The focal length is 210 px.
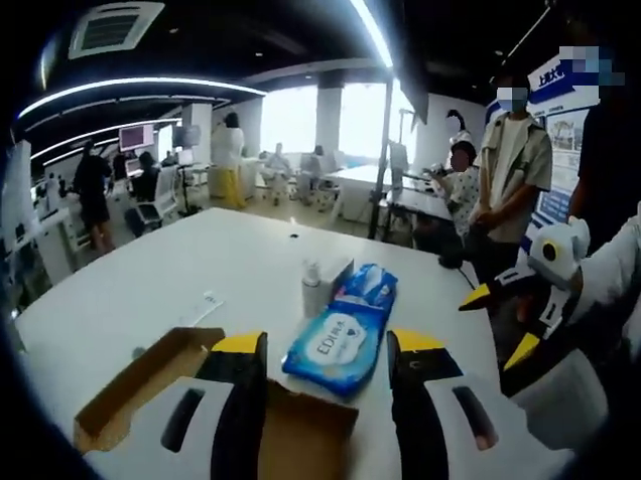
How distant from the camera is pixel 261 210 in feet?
10.840

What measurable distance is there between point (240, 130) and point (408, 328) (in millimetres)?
3390

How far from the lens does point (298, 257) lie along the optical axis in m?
0.604

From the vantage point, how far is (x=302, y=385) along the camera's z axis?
25.7cm

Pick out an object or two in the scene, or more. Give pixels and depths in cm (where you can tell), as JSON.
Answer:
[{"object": "wipes pack", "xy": [342, 341], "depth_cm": 29.8}, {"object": "box", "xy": [301, 442]}]

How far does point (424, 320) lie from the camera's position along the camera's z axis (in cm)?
37.8

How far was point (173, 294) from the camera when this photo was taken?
40.4cm

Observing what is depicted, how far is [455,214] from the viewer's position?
134.9cm

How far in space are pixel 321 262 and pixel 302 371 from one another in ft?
1.168

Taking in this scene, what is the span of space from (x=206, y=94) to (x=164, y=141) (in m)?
1.769

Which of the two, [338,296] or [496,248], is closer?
[338,296]

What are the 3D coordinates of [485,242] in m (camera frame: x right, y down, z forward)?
(0.838, 0.012, 0.845)

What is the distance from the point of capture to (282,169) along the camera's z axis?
12.423 feet

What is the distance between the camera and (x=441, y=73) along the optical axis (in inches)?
101.47

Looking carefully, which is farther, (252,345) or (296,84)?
(296,84)

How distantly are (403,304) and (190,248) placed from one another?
2.131 ft

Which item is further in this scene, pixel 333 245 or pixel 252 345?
pixel 333 245

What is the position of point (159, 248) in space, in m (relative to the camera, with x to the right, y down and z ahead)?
(-0.571, 0.029, 0.594)
